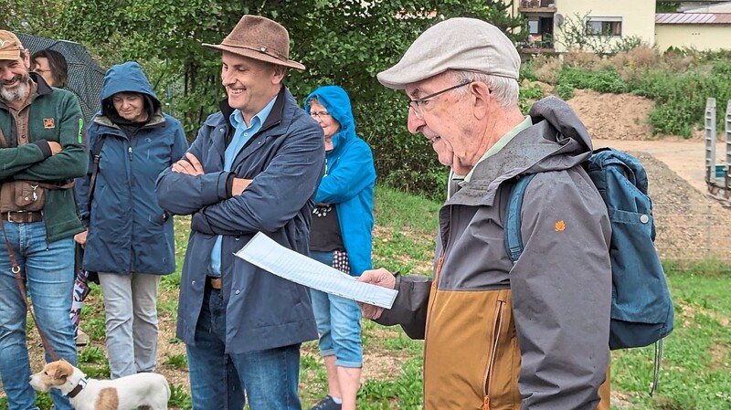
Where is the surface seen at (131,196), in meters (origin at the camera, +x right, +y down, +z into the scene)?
(-1.45, -0.05, 4.84)

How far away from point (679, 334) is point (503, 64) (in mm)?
7069

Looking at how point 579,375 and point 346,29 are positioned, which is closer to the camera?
point 579,375

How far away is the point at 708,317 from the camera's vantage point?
9.10 metres

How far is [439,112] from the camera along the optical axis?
206cm

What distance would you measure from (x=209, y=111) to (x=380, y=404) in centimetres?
771

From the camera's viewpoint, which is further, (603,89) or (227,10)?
(603,89)

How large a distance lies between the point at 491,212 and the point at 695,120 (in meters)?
35.5

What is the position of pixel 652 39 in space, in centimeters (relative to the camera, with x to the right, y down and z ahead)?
(1802, -1037, 4888)

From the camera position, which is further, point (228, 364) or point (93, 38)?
point (93, 38)

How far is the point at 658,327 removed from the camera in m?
1.94

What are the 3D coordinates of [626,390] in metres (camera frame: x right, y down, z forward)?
(1.99, 1.41, 5.94)

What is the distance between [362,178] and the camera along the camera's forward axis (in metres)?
4.79

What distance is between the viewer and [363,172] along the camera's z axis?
479 centimetres

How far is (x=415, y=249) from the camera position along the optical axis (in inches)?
438

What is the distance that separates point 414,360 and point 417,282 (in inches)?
146

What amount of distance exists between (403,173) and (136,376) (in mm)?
12771

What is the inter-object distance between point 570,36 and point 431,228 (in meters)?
36.2

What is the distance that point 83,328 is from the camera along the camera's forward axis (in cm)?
645

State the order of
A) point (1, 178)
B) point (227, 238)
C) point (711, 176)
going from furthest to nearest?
1. point (711, 176)
2. point (1, 178)
3. point (227, 238)

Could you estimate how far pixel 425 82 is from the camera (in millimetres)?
2082

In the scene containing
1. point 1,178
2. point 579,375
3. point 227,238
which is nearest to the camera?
point 579,375

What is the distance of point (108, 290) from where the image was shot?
491cm
